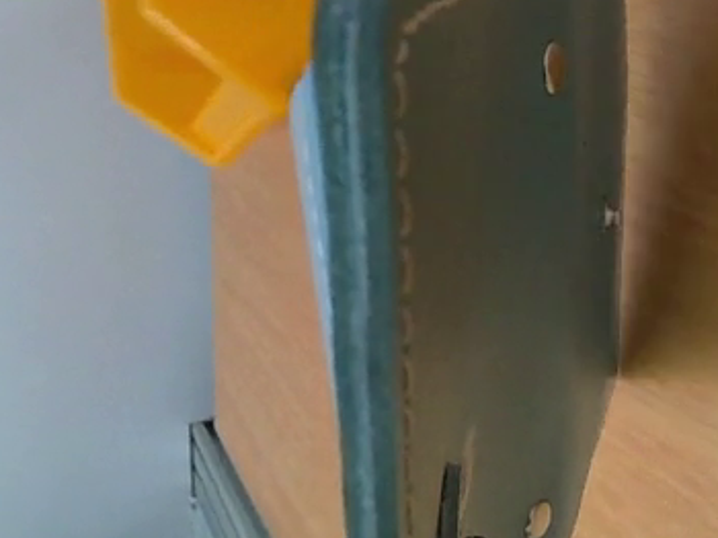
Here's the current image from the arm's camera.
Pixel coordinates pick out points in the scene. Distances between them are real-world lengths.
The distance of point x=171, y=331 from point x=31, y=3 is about 11 inches.
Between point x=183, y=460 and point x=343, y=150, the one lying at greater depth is point x=183, y=460.
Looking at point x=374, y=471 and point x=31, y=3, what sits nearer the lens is point x=374, y=471.
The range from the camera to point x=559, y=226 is 5 inches.
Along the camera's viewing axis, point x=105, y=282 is 26 inches out.
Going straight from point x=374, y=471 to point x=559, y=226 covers 3 inches.
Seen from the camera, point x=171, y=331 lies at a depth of 27 inches.
